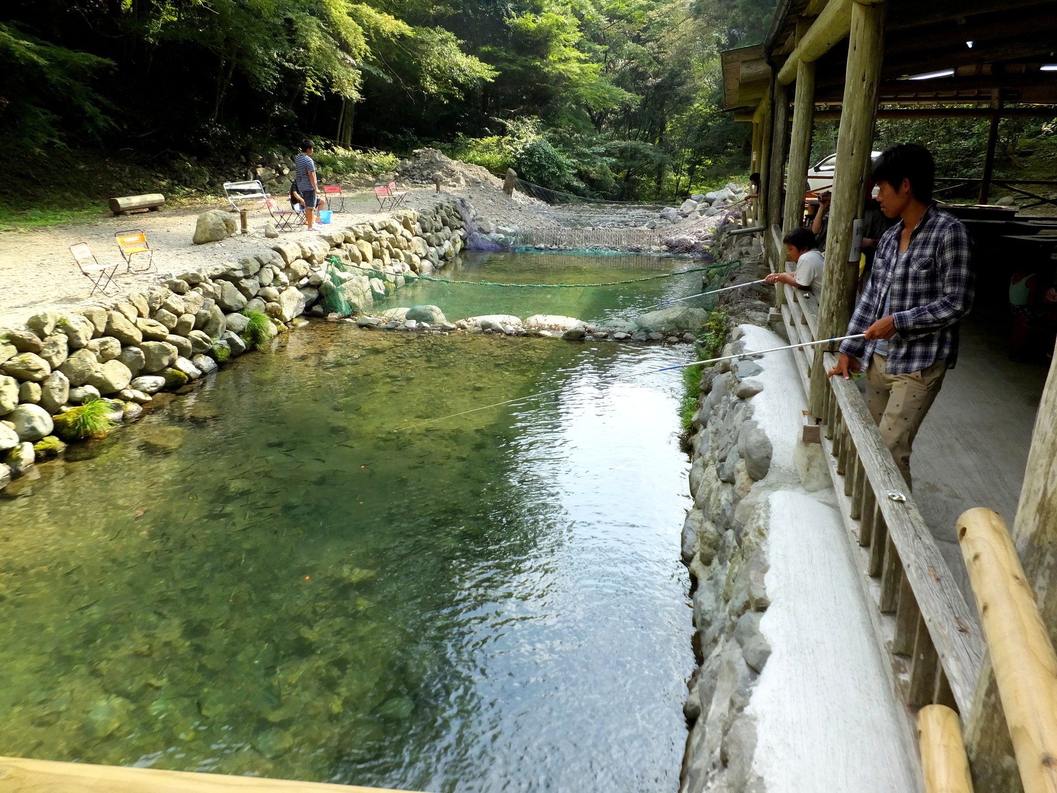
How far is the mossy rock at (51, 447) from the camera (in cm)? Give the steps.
Edge pixels: (35, 455), (66, 444)
Physical span: about 26.5 cm
Apparent span = sqrt((66 - 35)^2 + (455 - 444)^2) = 33 px
Focal length: about 690 px
Depth = focal length * physical span / apparent span = 690 * 26.5 / 33 = 554.1 cm
